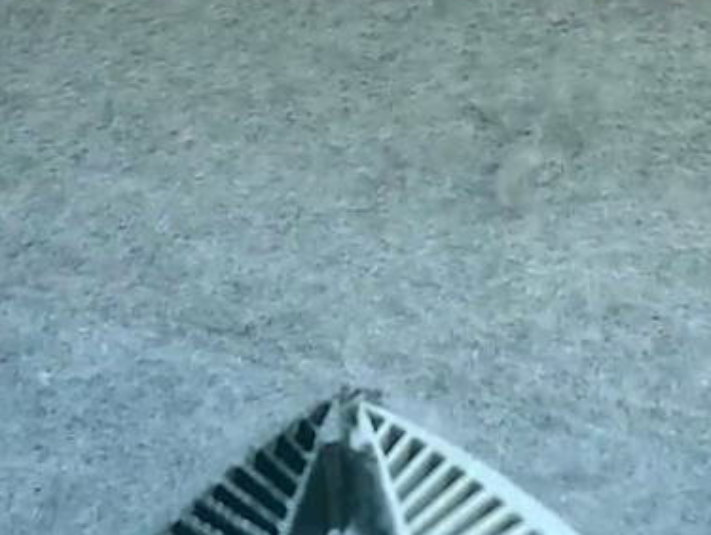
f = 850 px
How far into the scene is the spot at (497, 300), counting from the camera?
10.1 inches
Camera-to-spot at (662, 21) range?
13.2 inches
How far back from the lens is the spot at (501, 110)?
12.2 inches
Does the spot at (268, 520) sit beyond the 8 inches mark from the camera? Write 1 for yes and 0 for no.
0
